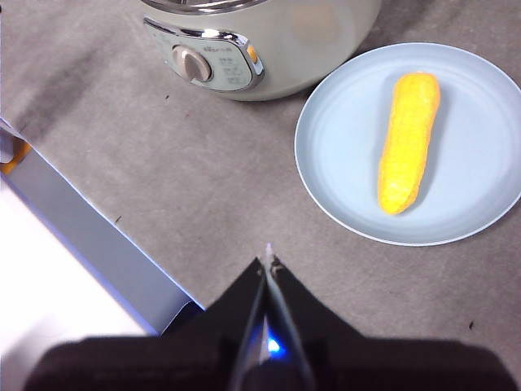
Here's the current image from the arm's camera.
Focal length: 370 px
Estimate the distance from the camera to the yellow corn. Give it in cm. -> 32.0 centimeters
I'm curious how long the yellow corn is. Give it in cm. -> 12.7 centimeters
